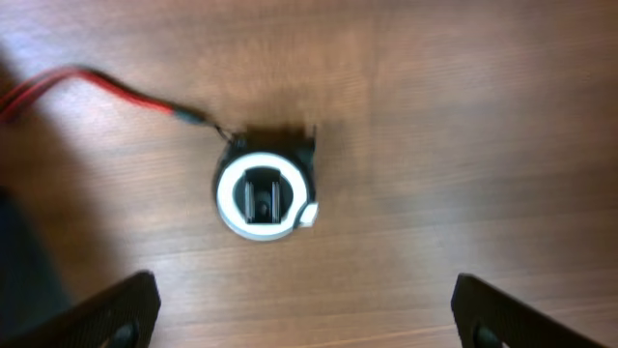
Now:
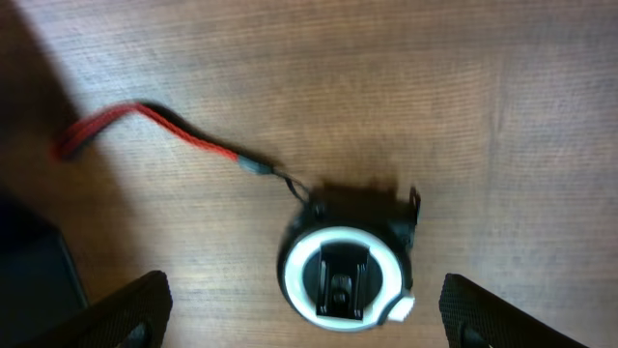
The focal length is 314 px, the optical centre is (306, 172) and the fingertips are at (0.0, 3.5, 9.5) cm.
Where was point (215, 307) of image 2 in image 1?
[170, 244]
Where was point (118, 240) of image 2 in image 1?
[72, 195]
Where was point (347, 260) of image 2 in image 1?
[264, 180]
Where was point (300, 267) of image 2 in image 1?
[230, 188]
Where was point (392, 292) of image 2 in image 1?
[301, 201]
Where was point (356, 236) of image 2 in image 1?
[270, 161]
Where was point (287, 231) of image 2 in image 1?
[218, 164]
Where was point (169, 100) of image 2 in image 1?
[104, 63]
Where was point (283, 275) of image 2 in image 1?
[217, 197]
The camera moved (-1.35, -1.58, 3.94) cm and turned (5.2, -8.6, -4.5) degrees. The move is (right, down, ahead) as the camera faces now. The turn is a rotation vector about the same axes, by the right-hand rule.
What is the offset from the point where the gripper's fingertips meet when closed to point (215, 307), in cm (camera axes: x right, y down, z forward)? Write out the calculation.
Same point in image 1: (170, 244)
Lens distortion: small
Corrected for the turn = (170, 244) rotated by (-5.2, 8.6, 4.5) degrees = (214, 261)
Shift in y = 261 - 307 = -46 px
Pixels from centre = 261 - 172 = 89 px
Depth = (focal length * move down - pixels from centre * move ahead) / shift = (314 * (-1.58) - 89 * 3.94) / (-46) = (-496.12 - 350.66) / (-46) = -846.78 / (-46) = 18.4 cm
Right of the camera = (x - centre x) * depth / focal length = (215 - 306) * 18.4 / 314 = -5.3 cm
Down from the camera = (y - centre y) * depth / focal length = (307 - 172) * 18.4 / 314 = 7.9 cm
Offset = (right, down, depth) - fingertips = (-5.3, 7.9, 18.4) - (0.0, 3.5, 9.5) = (-5.3, 4.4, 8.9) cm
Between the fingers? no
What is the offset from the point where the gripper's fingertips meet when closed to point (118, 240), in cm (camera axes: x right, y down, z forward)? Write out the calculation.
Same point in image 1: (72, 195)
Lens distortion: small
Corrected for the turn = (72, 195) rotated by (-5.2, 8.6, 4.5) degrees = (135, 205)
Shift in y = 205 - 240 = -35 px
Pixels from centre = 205 - 172 = 33 px
Depth = (focal length * move down - pixels from centre * move ahead) / shift = (314 * (-1.58) - 33 * 3.94) / (-35) = (-496.12 - 130.02) / (-35) = -626.14 / (-35) = 17.9 cm
Right of the camera = (x - centre x) * depth / focal length = (118 - 306) * 17.9 / 314 = -10.7 cm
Down from the camera = (y - centre y) * depth / focal length = (240 - 172) * 17.9 / 314 = 3.9 cm
Offset = (right, down, depth) - fingertips = (-10.7, 3.9, 17.9) - (0.0, 3.5, 9.5) = (-10.7, 0.4, 8.4) cm
Between the fingers? no
